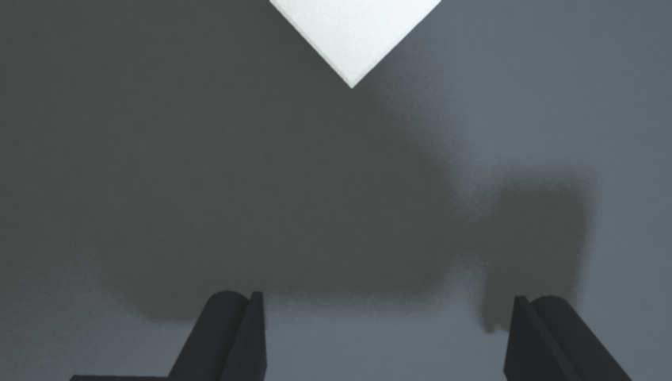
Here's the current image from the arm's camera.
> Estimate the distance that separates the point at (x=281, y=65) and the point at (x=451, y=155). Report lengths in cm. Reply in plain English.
The Euclidean distance from the point at (x=281, y=65) to the point at (x=451, y=155) measures 4.6 cm.
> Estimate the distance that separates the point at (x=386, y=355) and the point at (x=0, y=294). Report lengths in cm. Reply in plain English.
The Euclidean distance from the point at (x=386, y=355) to the point at (x=0, y=294) measures 11.0 cm.
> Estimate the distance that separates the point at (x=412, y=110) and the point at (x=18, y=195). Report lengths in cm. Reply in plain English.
The Euclidean distance from the point at (x=412, y=110) to the point at (x=18, y=195) measures 10.3 cm.
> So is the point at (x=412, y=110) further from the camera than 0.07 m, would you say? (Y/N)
Y.
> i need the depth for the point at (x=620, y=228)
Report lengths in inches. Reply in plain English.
The point at (x=620, y=228) lies at roughly 4.4 in from the camera.
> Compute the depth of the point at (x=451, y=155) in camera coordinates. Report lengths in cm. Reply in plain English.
The point at (x=451, y=155) has a depth from the camera of 10.7 cm.
